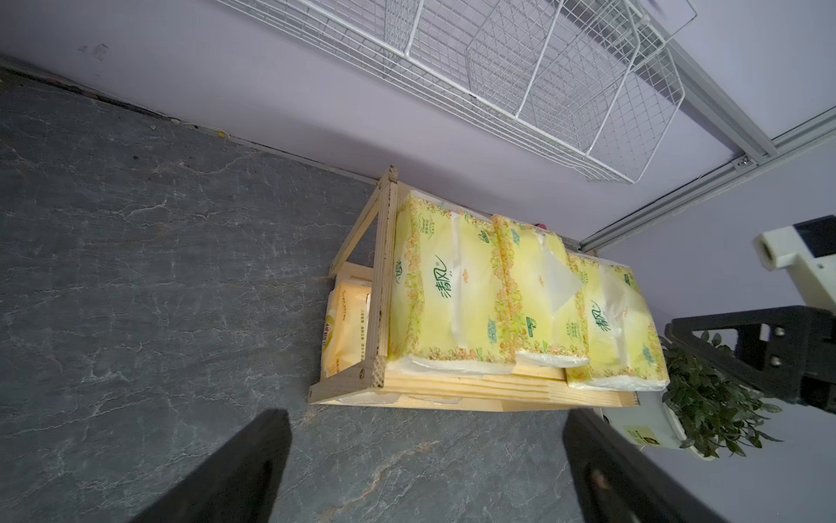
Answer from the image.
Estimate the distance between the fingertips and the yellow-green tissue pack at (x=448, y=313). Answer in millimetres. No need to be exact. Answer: 125
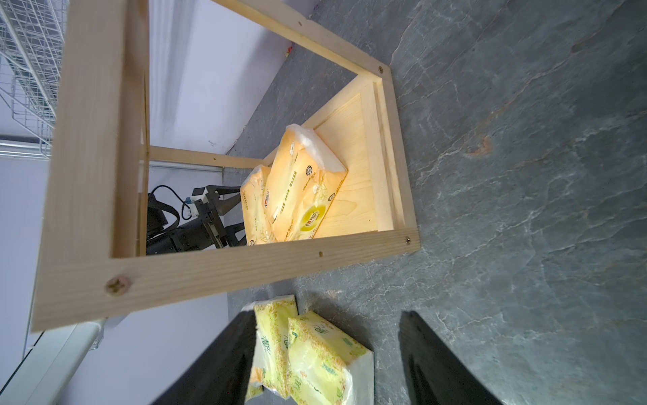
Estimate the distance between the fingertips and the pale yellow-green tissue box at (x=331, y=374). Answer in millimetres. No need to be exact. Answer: 200
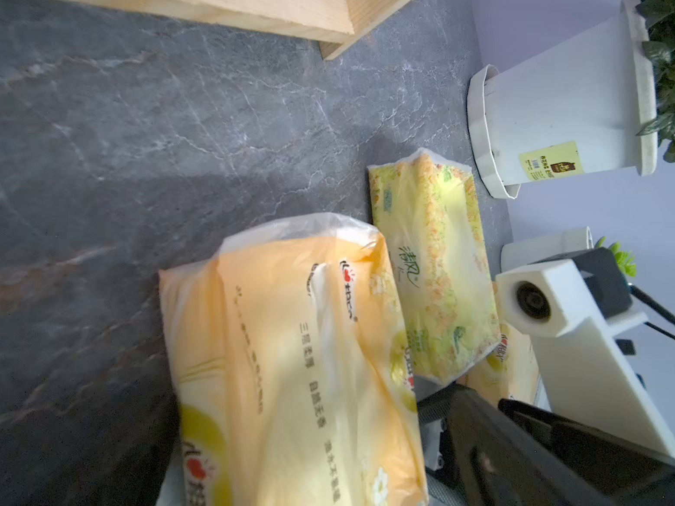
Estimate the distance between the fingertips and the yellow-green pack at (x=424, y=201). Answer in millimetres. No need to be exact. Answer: 123
